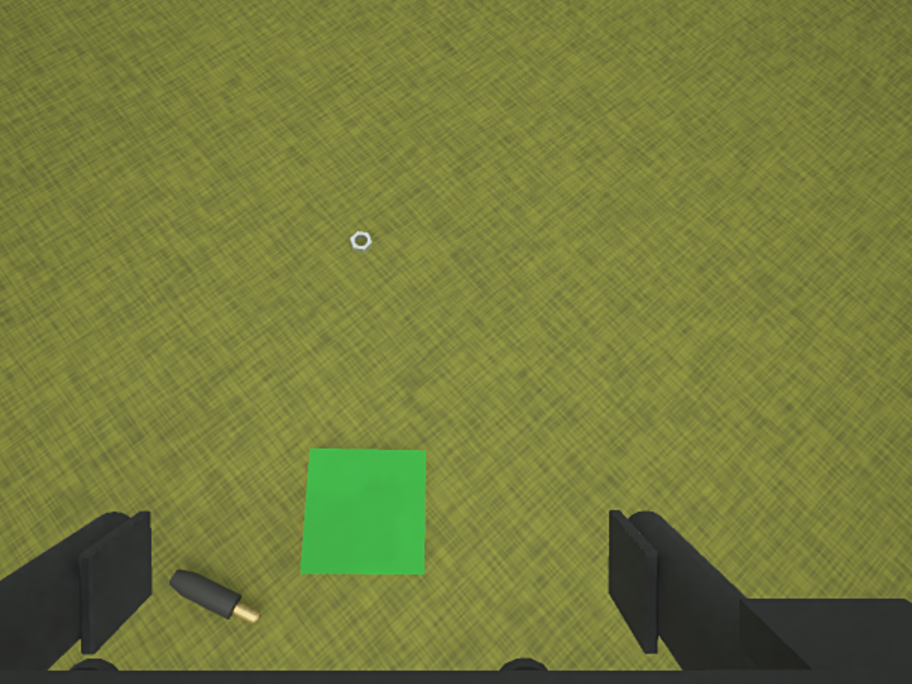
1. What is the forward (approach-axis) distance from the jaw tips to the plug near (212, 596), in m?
0.136 metres
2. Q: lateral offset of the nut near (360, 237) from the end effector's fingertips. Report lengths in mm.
left: 28 millimetres
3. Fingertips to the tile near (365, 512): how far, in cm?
16.6 centimetres
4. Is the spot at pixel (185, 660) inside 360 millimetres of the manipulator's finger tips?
yes
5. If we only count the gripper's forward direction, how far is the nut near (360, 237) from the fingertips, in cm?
21.2 centimetres
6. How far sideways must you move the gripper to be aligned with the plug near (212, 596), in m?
left: 0.080 metres
